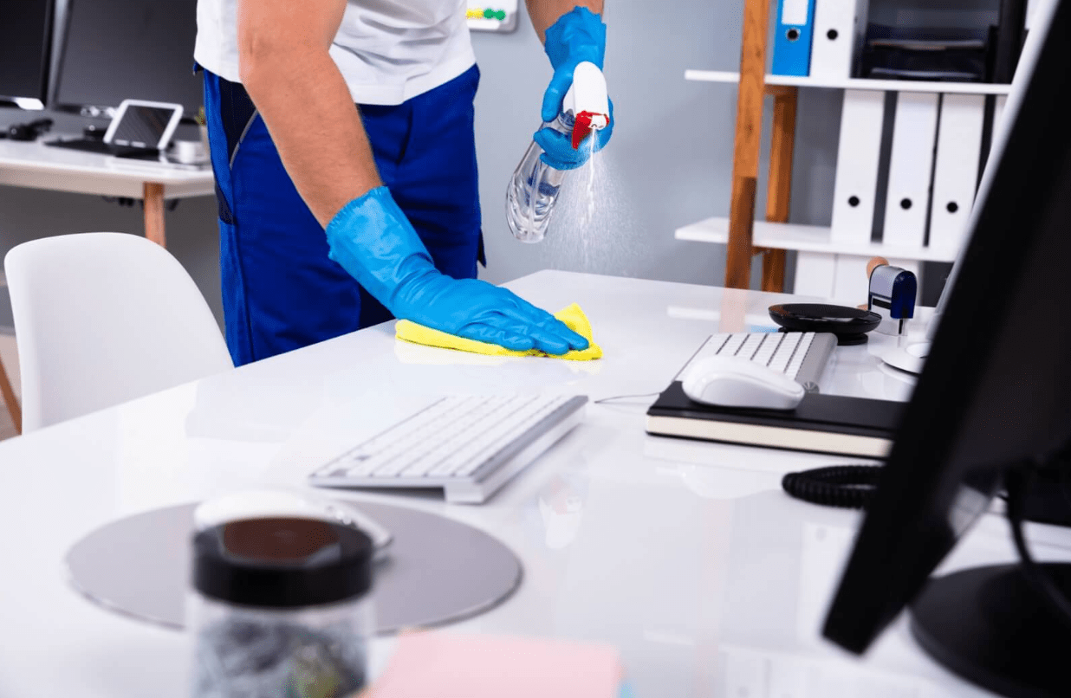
From this vantage point, how far off is the white computer mouse @ (288, 507), in feet?
3.2 feet
which is deeper the white keyboard @ (457, 444) or the yellow microfiber cloth
The yellow microfiber cloth
Please tell me the depth of the blue rubber glove @ (430, 289) as seen from the camera. (in feet)
5.5 feet
